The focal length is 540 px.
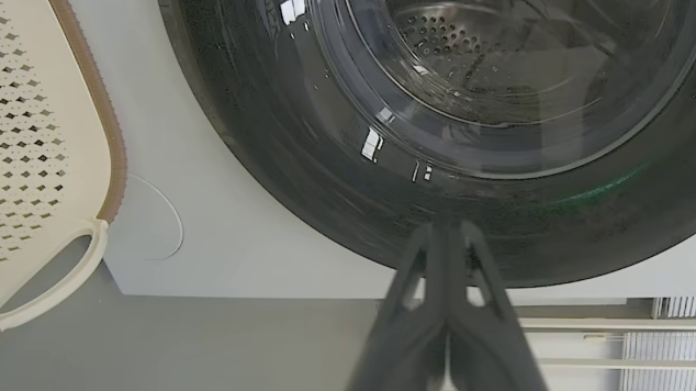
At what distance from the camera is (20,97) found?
45.9cm

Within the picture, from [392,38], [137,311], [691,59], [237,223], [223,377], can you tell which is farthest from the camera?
[223,377]

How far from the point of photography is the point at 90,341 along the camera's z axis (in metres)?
0.623

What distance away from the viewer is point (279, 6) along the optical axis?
15.22 inches

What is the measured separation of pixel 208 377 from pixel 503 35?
25.56 inches

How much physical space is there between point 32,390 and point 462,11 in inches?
20.04

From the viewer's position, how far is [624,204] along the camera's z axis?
37.9 cm

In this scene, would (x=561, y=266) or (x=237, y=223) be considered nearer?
(x=561, y=266)

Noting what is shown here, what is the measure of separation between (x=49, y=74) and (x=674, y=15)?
1.537ft

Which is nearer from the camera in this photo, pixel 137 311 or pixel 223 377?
pixel 137 311

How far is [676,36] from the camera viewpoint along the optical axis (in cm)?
33.8

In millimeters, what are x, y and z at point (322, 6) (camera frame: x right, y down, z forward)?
(-20, -144, 411)

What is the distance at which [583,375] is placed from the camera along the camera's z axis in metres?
1.533

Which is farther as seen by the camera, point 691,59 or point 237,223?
point 237,223

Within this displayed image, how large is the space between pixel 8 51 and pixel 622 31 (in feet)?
1.506

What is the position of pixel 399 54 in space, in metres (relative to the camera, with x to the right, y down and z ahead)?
(0.040, -0.113, 0.426)

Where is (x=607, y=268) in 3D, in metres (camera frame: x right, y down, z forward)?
(0.201, 0.060, 0.395)

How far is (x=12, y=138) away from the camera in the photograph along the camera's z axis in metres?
0.475

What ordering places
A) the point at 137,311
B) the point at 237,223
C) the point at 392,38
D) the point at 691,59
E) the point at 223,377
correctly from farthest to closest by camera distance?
the point at 223,377
the point at 137,311
the point at 237,223
the point at 392,38
the point at 691,59

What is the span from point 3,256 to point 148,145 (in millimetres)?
134

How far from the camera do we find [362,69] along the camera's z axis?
1.424ft

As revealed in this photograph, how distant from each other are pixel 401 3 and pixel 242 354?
0.671 m

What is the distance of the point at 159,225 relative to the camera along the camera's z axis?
0.557m
